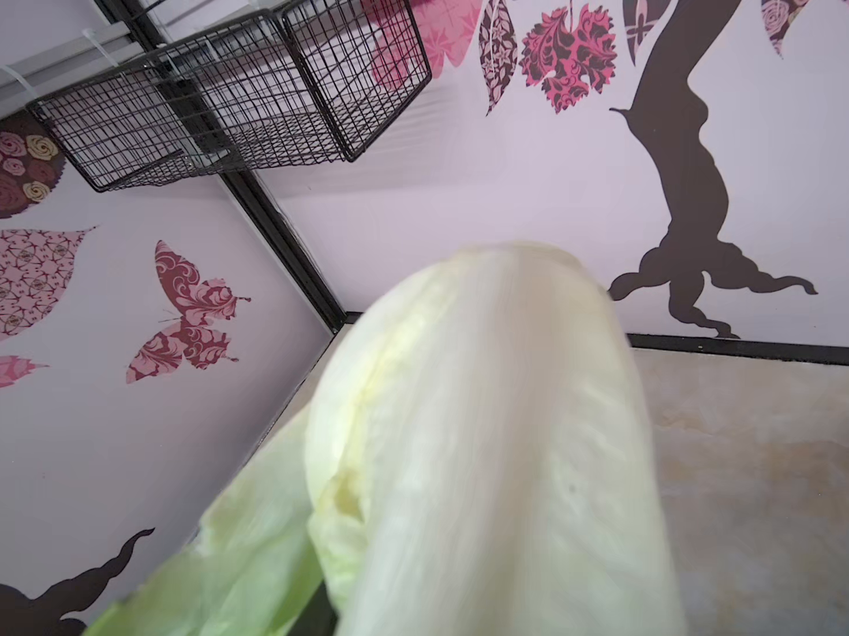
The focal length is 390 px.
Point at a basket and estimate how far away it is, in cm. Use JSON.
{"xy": [205, 106], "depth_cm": 50.7}
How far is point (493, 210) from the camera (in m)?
0.486
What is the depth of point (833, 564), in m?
0.301
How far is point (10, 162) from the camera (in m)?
0.394
